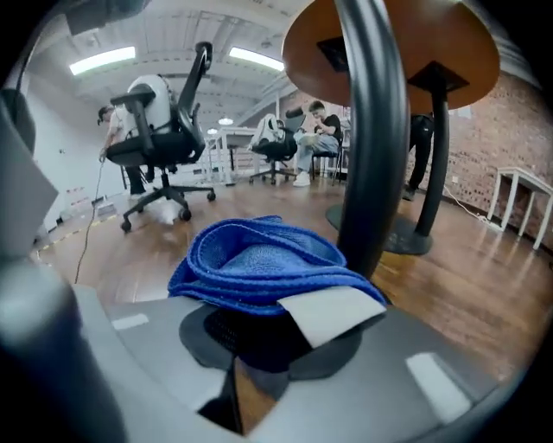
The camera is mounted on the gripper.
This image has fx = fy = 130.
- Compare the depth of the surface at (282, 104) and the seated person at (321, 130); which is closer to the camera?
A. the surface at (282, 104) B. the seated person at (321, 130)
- B
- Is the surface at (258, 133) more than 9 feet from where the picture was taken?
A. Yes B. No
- B
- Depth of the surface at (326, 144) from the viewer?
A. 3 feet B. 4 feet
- B
